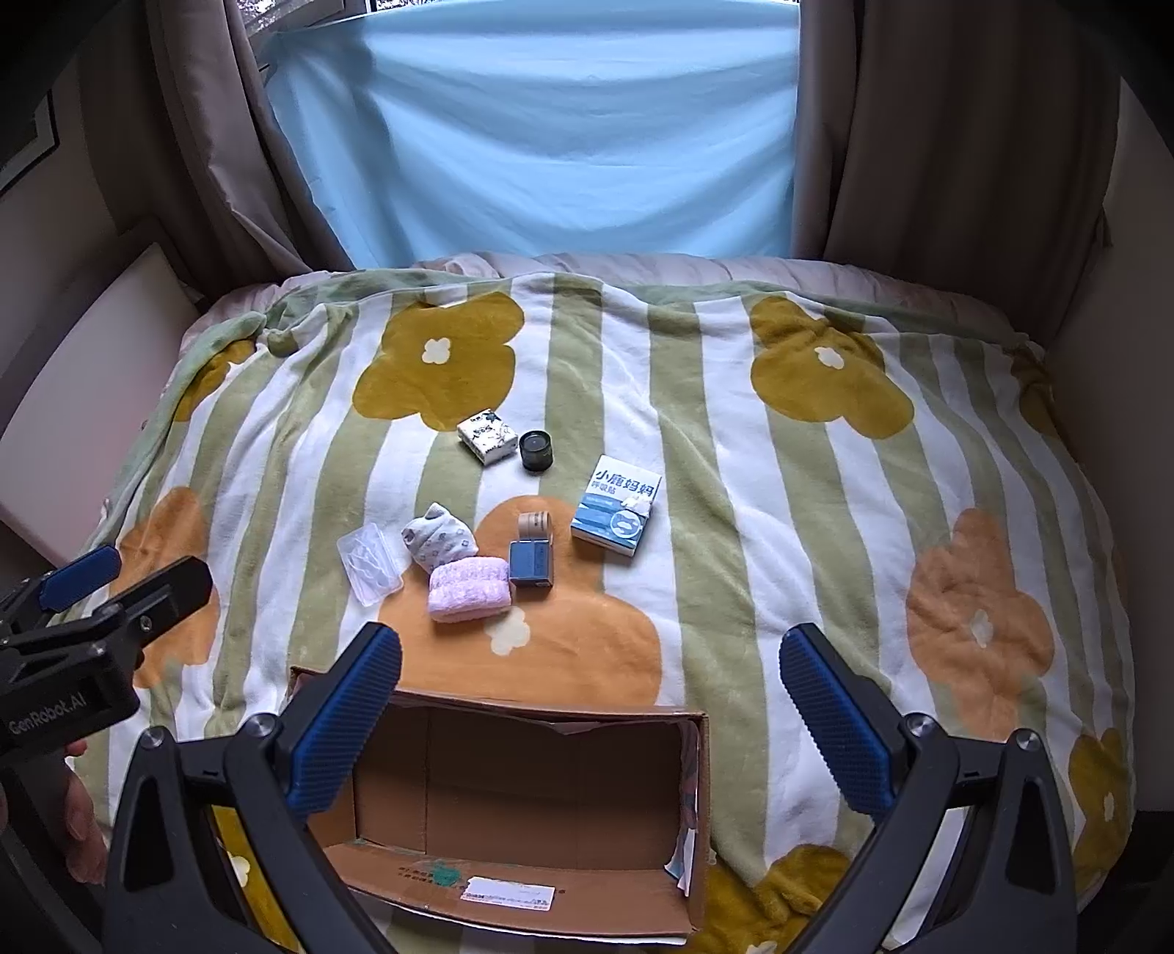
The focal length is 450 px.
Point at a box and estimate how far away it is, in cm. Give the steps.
Pixel: (613, 508)
Edge pixels: (584, 492), (647, 517)
Span in pixels = √((647 - 584)² + (517 - 492)²) = 68 px
Actual span ≈ 6.7 cm
Depth = focal length × actual span / span in pixels = 450 × 6.7 / 68 = 44.3 cm
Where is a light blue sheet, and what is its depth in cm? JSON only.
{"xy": [527, 127], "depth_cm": 66.2}
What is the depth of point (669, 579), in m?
0.418
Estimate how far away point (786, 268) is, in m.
0.684
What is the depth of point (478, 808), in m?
0.318
